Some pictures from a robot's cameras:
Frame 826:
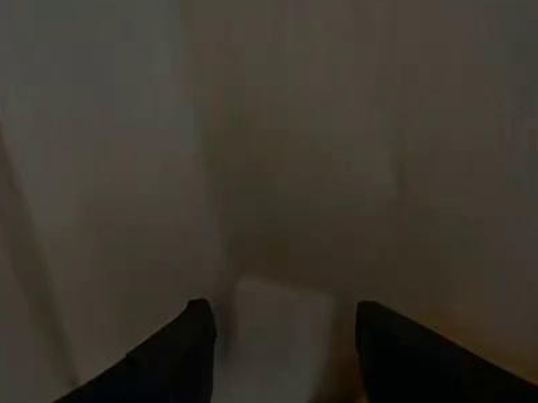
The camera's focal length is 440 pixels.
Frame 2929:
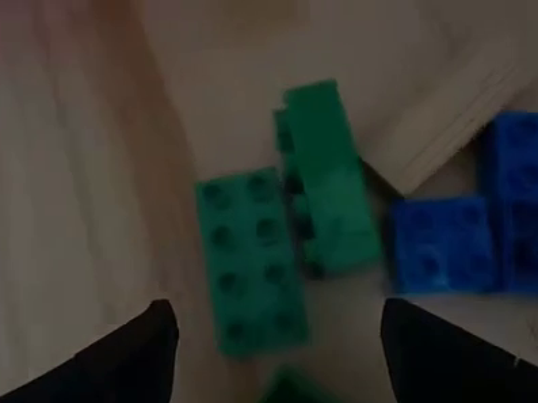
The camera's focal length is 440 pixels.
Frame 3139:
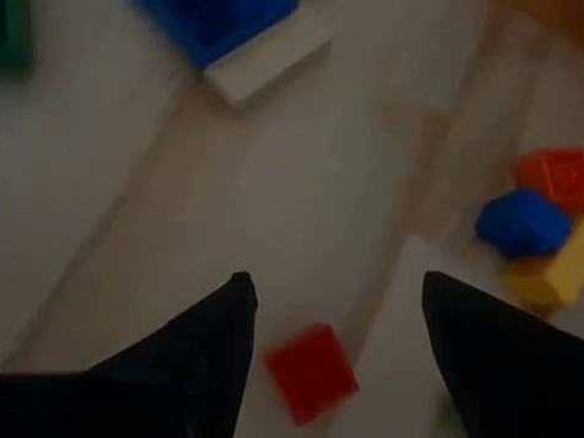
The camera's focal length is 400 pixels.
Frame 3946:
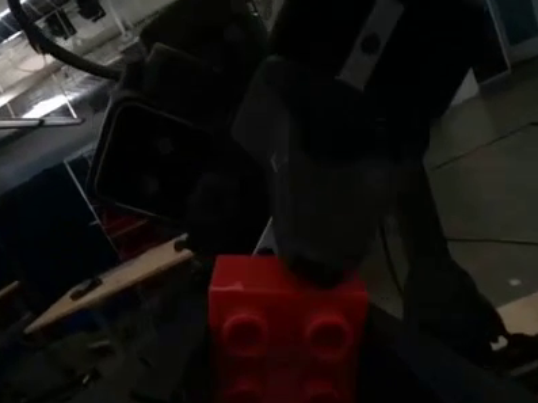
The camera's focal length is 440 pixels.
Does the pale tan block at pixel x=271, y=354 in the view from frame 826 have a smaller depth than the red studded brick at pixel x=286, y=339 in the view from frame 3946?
No
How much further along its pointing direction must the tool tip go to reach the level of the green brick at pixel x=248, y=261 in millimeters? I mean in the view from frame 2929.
42 mm
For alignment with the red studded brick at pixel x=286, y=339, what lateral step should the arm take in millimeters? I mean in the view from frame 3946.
2 mm left
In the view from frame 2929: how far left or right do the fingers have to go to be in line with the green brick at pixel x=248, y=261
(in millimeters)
10 mm left
